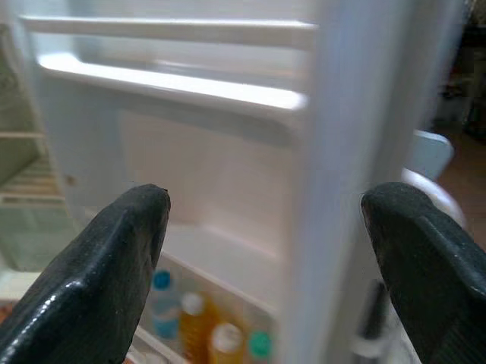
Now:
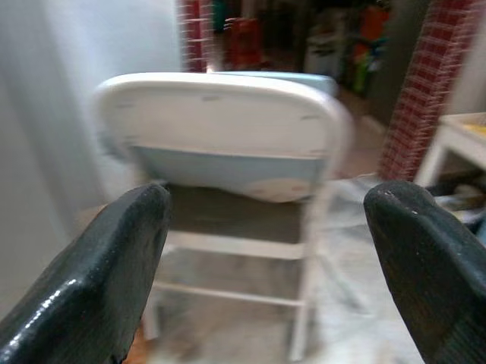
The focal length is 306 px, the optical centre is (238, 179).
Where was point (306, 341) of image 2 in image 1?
out of view
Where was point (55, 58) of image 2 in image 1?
hidden
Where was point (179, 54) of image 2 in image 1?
hidden
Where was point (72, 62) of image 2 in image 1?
hidden
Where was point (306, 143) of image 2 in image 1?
hidden
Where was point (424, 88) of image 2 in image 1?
out of view
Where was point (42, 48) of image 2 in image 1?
hidden
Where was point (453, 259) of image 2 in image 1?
on the gripper
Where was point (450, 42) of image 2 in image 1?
out of view
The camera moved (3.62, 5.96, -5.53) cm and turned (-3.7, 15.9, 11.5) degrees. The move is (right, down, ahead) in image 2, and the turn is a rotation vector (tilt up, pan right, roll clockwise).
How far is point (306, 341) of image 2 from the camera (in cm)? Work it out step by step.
Match in image 1: out of view, so can't triangulate
Depth ≈ 86.3 cm
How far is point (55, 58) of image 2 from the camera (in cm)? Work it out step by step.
Match in image 1: hidden, so can't triangulate
Depth ≈ 83.4 cm
